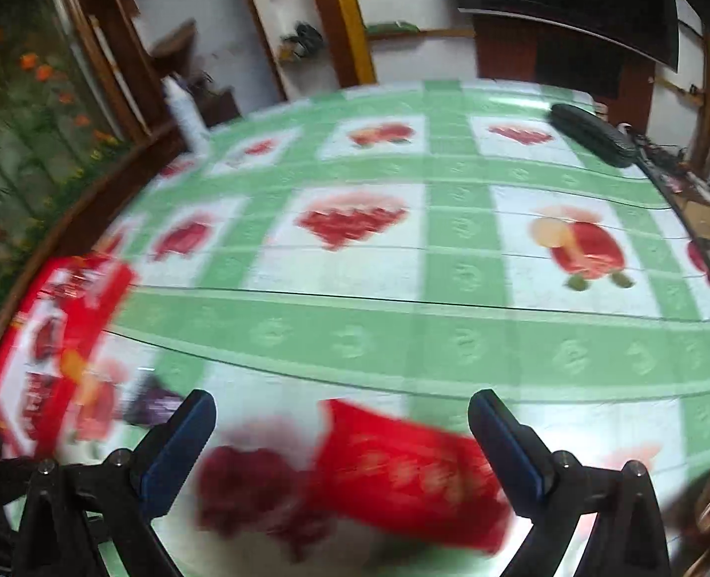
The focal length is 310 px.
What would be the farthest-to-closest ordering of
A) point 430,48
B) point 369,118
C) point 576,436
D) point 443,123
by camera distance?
point 430,48
point 369,118
point 443,123
point 576,436

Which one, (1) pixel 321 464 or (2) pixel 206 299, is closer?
(1) pixel 321 464

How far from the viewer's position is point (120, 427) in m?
0.169

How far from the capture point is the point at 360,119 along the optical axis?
42.4cm

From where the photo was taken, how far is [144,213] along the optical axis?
1.302ft

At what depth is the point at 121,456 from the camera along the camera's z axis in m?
0.058

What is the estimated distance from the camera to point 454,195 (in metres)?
0.256

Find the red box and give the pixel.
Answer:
(47, 320)

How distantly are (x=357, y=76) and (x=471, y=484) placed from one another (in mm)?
1504

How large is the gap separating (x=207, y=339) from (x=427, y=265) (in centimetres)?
17.0

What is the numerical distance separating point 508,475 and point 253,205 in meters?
0.324

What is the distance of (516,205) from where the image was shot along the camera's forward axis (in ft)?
0.771

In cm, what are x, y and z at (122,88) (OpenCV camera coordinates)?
(-100.7, -91.2, 83.1)

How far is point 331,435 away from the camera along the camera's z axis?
139 mm

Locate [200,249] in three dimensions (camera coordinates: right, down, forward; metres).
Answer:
(-0.159, -0.042, 0.286)

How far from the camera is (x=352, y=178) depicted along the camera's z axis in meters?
0.305

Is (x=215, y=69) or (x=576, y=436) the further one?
(x=215, y=69)

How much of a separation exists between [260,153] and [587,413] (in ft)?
1.576
